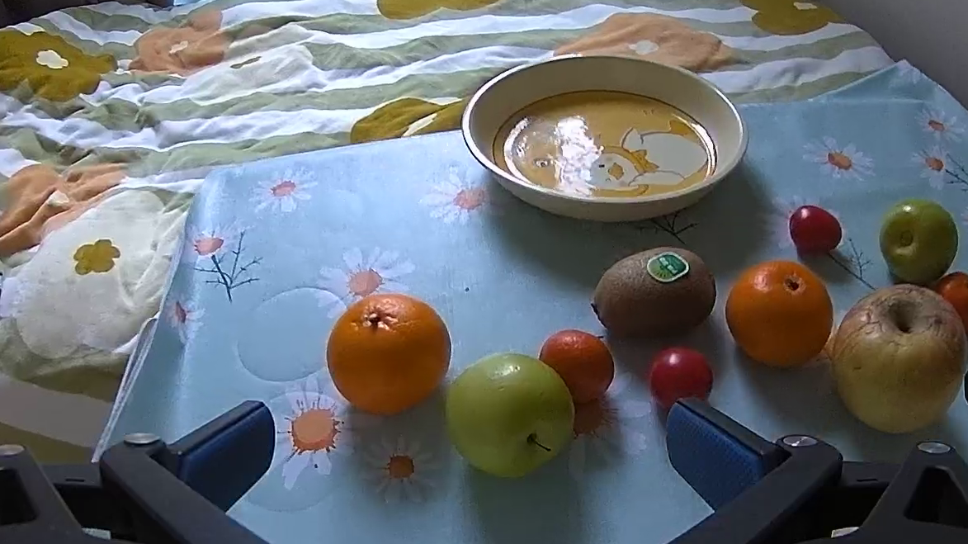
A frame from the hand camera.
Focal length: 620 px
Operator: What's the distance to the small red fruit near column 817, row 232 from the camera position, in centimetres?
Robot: around 33.8cm
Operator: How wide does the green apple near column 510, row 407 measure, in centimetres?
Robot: around 5.4cm
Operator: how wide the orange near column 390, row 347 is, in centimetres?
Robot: around 6.0cm
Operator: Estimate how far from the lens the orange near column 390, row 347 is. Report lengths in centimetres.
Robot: around 28.0cm
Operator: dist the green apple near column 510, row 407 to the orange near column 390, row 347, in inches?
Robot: around 2.5in
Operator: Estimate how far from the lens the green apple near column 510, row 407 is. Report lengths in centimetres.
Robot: around 25.0cm
